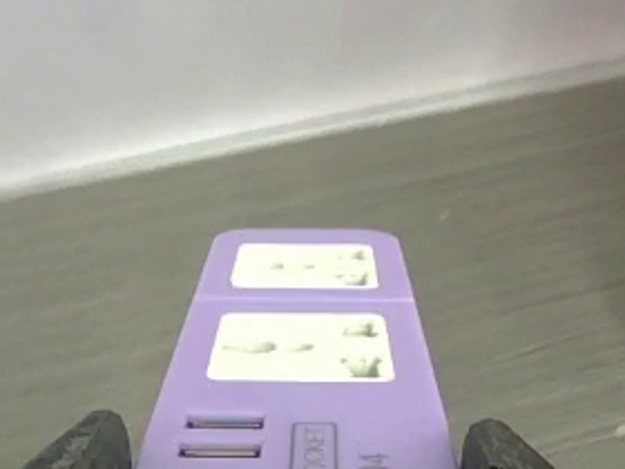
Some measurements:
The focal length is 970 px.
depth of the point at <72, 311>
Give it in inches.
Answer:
19.1 inches, roughly.
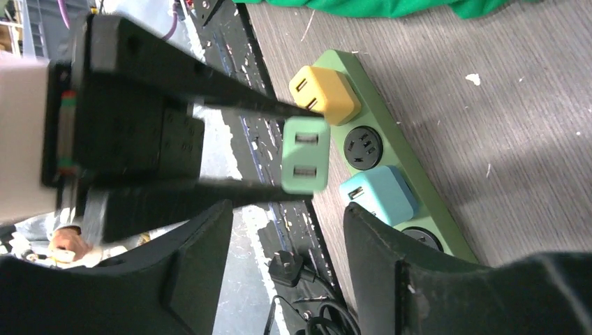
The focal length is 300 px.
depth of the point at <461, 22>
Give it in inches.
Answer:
8.2 inches, roughly.
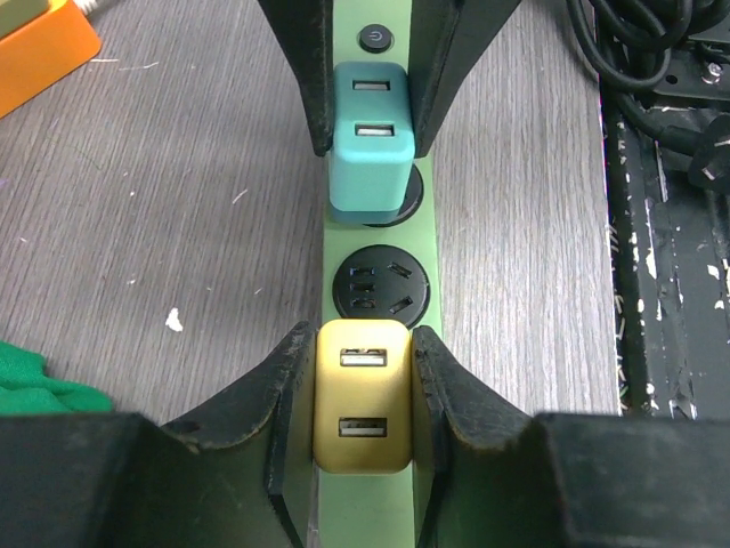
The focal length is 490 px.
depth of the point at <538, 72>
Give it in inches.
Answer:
10.4 inches, roughly.
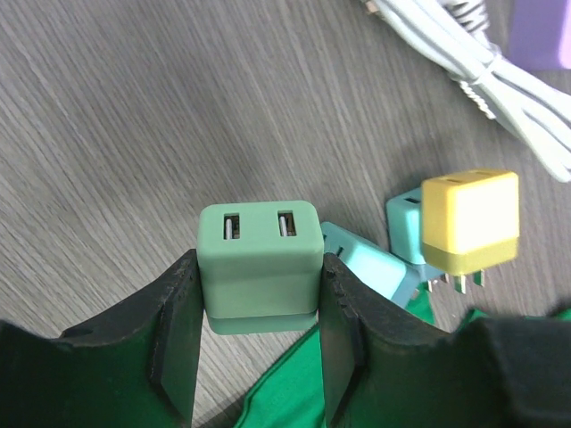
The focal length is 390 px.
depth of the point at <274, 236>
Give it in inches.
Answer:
4.7 inches, roughly.
